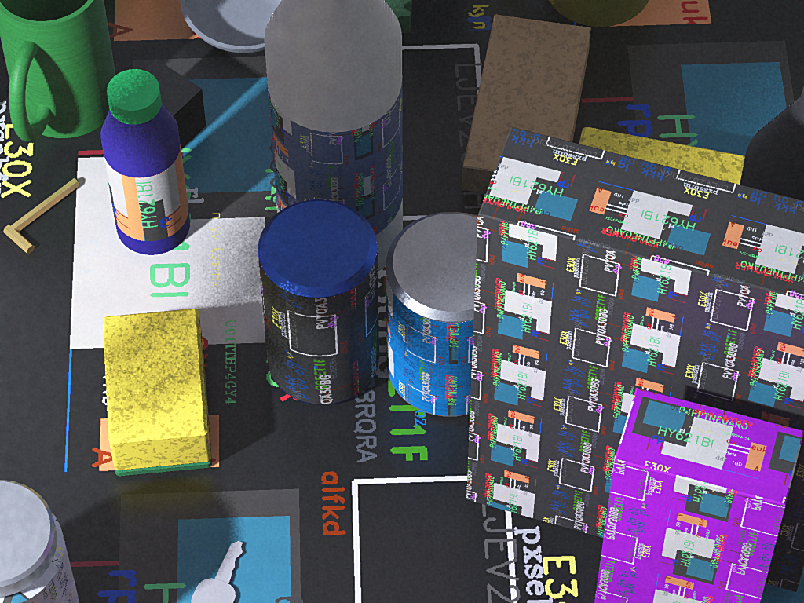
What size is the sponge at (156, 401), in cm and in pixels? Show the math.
Actual size ~ 9.3 cm
Opposite edges: (149, 312), (162, 471)
Size in pixels = sqrt((162 - 149)**2 + (471 - 312)**2) = 160 px
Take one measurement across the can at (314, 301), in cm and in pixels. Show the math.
Actual size ~ 6.5 cm
Opposite edges: (263, 306), (378, 297)
Size in pixels = sqrt((378 - 263)**2 + (306 - 297)**2) = 115 px
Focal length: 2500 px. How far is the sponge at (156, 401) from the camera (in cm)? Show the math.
Distance from the camera = focal length * actual size / size in pixels = 2500 * 9.3 / 160 = 145.3 cm
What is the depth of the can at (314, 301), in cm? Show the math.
Distance from the camera = focal length * actual size / size in pixels = 2500 * 6.5 / 115 = 141.3 cm
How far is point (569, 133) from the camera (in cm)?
154.1
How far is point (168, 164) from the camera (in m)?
1.46
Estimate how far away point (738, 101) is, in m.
1.59
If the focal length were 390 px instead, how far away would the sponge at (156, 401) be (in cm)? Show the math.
Distance from the camera = focal length * actual size / size in pixels = 390 * 9.3 / 160 = 22.7 cm
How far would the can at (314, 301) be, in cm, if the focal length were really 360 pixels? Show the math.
Distance from the camera = focal length * actual size / size in pixels = 360 * 6.5 / 115 = 20.3 cm
